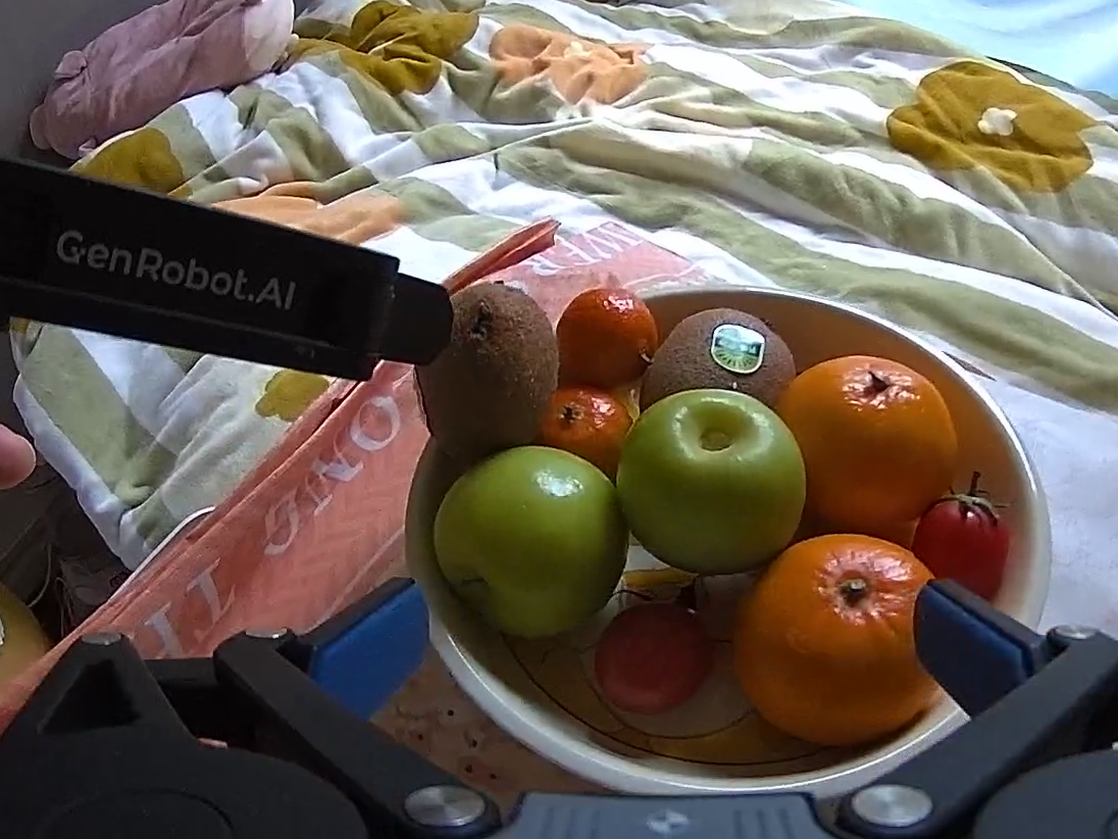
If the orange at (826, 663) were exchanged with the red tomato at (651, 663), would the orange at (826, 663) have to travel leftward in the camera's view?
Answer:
yes
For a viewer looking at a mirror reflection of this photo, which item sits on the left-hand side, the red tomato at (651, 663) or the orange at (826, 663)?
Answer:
the orange
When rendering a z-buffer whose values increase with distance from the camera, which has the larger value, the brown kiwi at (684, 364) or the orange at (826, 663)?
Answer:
the brown kiwi
